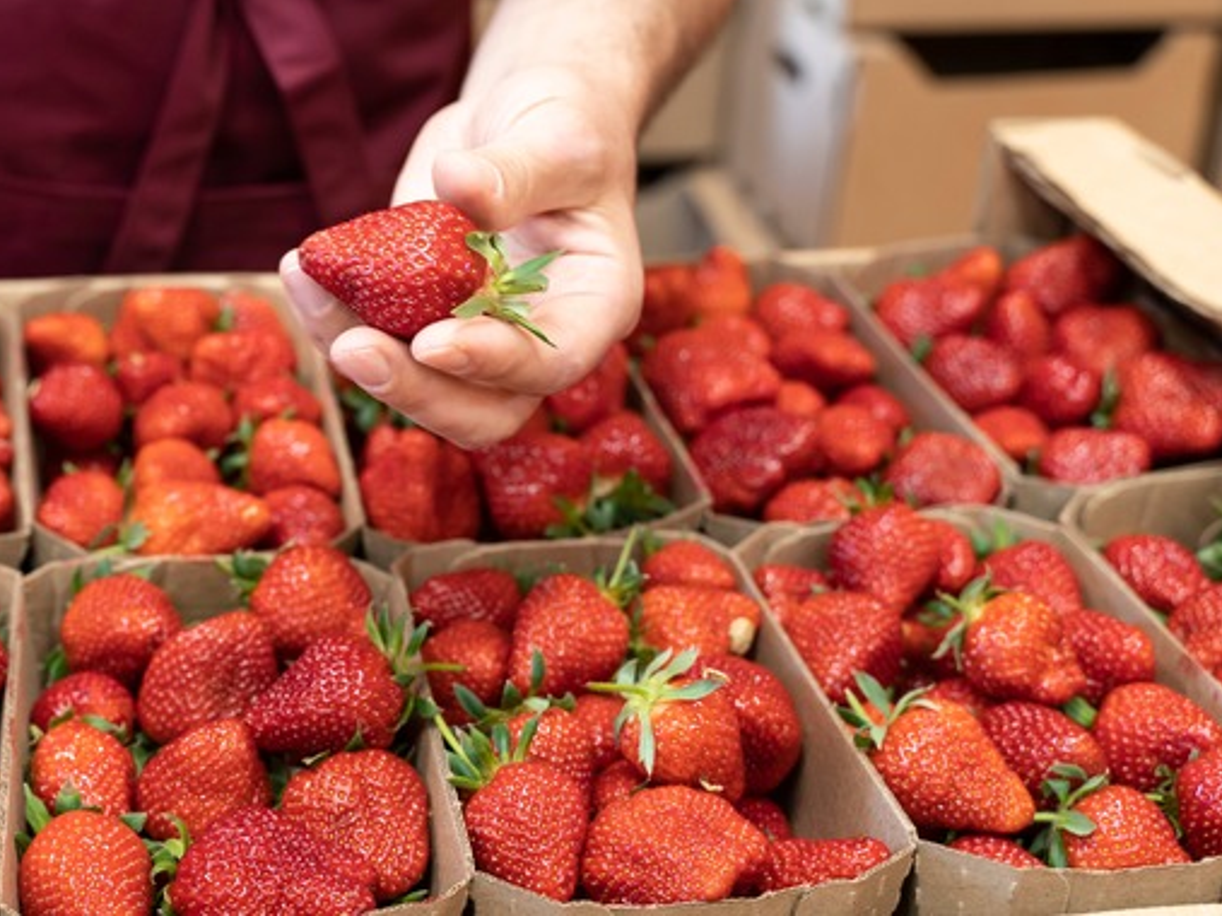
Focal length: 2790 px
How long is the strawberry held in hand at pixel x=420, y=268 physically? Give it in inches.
2.5 inches
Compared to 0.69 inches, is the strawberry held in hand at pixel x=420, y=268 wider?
Yes
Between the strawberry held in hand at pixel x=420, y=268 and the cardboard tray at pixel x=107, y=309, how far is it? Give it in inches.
11.0 inches
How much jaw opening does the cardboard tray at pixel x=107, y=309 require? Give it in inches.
4.5 inches
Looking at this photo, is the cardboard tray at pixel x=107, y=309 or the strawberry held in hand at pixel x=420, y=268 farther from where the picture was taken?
The cardboard tray
